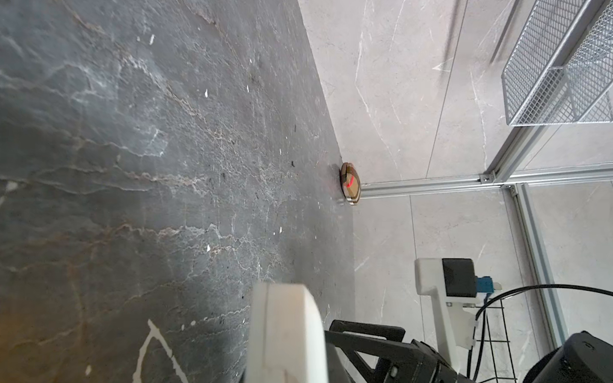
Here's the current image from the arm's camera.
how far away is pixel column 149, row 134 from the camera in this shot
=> I'd estimate 11.6 cm.
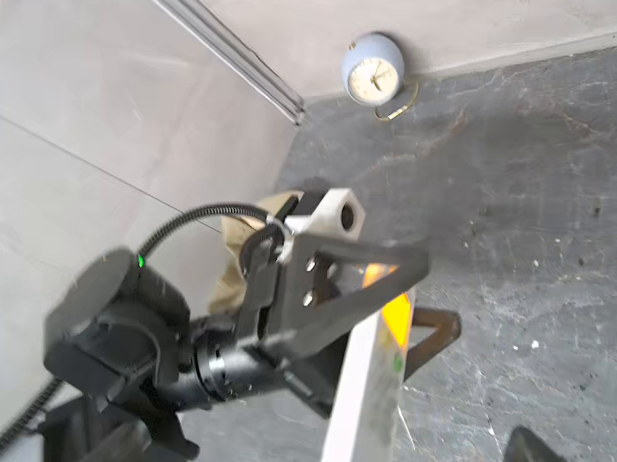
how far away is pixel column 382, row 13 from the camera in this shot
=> I'd estimate 52.7 cm.
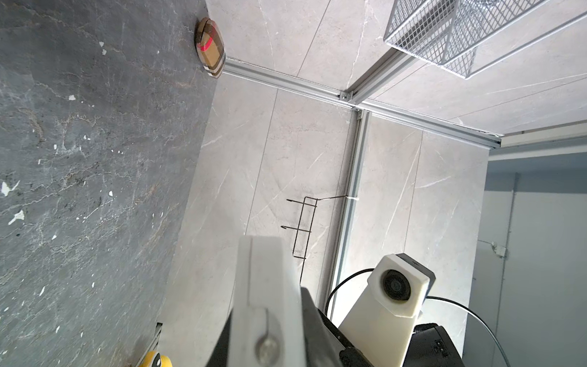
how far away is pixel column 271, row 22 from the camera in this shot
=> I'd estimate 50.7 cm.
